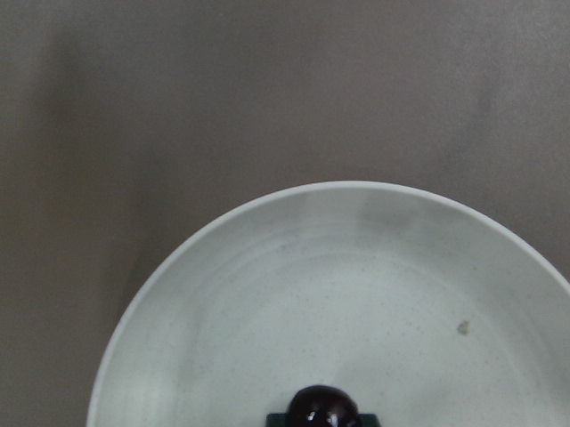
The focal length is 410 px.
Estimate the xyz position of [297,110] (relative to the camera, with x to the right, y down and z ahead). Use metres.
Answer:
(0.006, -0.048, 0.196)

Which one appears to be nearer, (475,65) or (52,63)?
(475,65)

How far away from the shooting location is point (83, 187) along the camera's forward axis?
0.659 feet

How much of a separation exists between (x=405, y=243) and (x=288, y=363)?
0.237ft

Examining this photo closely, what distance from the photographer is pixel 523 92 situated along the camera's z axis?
0.614ft

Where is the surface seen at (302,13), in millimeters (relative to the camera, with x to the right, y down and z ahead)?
(8, -98, 202)

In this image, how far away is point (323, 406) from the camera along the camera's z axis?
150 millimetres

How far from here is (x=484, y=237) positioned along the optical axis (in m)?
0.159

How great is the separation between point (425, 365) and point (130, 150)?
16.7cm

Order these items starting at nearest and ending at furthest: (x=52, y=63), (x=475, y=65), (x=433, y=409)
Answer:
(x=433, y=409) → (x=475, y=65) → (x=52, y=63)

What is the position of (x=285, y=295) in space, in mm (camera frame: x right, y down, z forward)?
(0, 37, 181)

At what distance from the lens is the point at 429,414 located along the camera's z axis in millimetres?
170

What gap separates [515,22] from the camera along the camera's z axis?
192 millimetres

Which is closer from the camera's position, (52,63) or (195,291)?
(195,291)

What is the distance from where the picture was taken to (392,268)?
0.178 meters

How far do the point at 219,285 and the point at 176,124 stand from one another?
0.267 ft

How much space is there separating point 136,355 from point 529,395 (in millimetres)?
159

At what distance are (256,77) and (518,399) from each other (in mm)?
182

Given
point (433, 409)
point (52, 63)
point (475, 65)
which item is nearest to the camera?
point (433, 409)

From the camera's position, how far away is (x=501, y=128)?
7.31 inches

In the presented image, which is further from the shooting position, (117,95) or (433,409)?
(117,95)

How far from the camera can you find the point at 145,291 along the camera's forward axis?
16.2 cm

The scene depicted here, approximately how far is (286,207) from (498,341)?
0.341ft
